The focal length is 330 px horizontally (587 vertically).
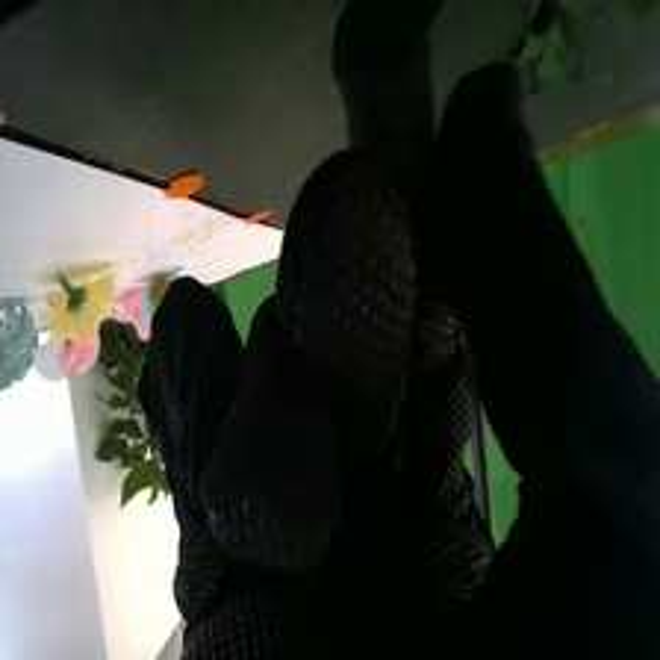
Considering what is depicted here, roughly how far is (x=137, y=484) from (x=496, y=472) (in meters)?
2.485

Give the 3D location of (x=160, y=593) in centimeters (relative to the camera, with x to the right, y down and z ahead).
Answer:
(-146.5, 127.0, 280.0)

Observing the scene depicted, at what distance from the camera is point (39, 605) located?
237.1 cm

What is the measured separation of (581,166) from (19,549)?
11.634 ft

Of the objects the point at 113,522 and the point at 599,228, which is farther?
the point at 113,522

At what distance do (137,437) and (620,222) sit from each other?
2950 mm

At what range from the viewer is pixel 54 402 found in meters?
2.321

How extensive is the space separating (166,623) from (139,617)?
0.274m

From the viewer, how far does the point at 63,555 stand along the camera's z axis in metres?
2.353

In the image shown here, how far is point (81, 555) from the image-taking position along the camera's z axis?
2346mm

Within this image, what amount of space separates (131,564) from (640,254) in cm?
321.4

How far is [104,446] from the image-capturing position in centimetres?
245.9

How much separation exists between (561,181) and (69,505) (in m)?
3.086

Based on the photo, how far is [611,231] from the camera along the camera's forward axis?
111.5 centimetres

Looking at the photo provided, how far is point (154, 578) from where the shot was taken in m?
2.757

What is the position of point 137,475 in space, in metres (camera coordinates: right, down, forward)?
(-1.496, 0.636, 2.519)

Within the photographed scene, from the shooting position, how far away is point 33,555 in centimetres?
236.3

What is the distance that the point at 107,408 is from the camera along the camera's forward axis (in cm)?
251.2

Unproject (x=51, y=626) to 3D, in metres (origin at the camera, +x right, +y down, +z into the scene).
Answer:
(-2.021, 1.205, 2.371)
